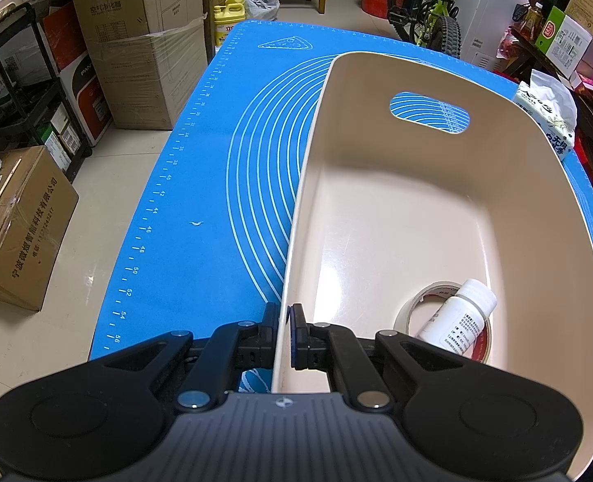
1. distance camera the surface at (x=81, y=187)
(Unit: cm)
79.1 cm
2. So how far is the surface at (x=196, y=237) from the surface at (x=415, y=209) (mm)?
201 mm
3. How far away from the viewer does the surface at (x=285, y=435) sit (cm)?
4.9 cm
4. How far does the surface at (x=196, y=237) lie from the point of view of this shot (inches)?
9.7 in
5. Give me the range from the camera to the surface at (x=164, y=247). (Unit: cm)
23.8 cm
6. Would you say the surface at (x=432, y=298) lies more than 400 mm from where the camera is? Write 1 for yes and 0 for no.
0
